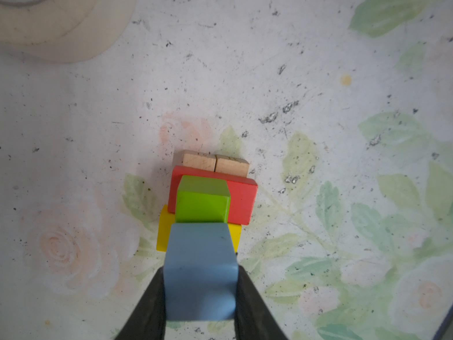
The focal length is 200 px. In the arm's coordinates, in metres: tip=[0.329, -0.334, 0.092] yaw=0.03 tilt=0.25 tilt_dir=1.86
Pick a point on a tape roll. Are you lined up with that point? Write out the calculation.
Tape roll: at (64, 30)
Going straight down, the gripper lands at: (199, 281)
Error right in the picture ≈ -0.079 m
Error up in the picture ≈ 0.116 m
Picture right, in the arm's axes = (cos(yaw), sin(yaw)) = (cos(0.03), sin(0.03)) = (1.000, 0.030)
Picture up, in the arm's axes = (-sin(yaw), cos(yaw)) = (-0.030, 1.000)
Move = error right × picture right + error up × picture up = -0.079 × (1.000, 0.030) + 0.116 × (-0.030, 1.000) = (-0.082, 0.114) m
Target = tip + move = (0.329, -0.334) + (-0.082, 0.114) = (0.247, -0.220) m
Length of the move = √((-0.082)² + 0.114²) = 0.140 m
Lined up (within 0.02 m)? 0.140 ≥ 0.02, so no
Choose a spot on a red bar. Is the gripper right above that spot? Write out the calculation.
Red bar: at (242, 186)
Going straight down, the gripper lands at: (199, 281)
Error right in the picture ≈ 0.026 m
Error up in the picture ≈ 0.028 m
Picture right, in the arm's axes = (cos(yaw), sin(yaw)) = (cos(0.03), sin(0.03)) = (1.000, 0.030)
Picture up, in the arm's axes = (-sin(yaw), cos(yaw)) = (-0.030, 1.000)
Move = error right × picture right + error up × picture up = 0.026 × (1.000, 0.030) + 0.028 × (-0.030, 1.000) = (0.025, 0.029) m
Target = tip + move = (0.329, -0.334) + (0.025, 0.029) = (0.354, -0.305) m
Length of the move = √(0.025² + 0.029²) = 0.038 m
Lined up (within 0.02 m)? 0.038 ≥ 0.02, so no
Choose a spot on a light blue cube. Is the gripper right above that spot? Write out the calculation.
Light blue cube: at (201, 269)
Going straight down, the gripper lands at: (199, 281)
Error right in the picture ≈ 0.001 m
Error up in the picture ≈ 0.016 m
Picture right, in the arm's axes = (cos(yaw), sin(yaw)) = (cos(0.03), sin(0.03)) = (1.000, 0.030)
Picture up, in the arm's axes = (-sin(yaw), cos(yaw)) = (-0.030, 1.000)
Move = error right × picture right + error up × picture up = 0.001 × (1.000, 0.030) + 0.016 × (-0.030, 1.000) = (0.001, 0.016) m
Target = tip + move = (0.329, -0.334) + (0.001, 0.016) = (0.330, -0.318) m
Length of the move = √(0.001² + 0.016²) = 0.016 m
Lined up (within 0.02 m)? 0.016 < 0.02, so yes
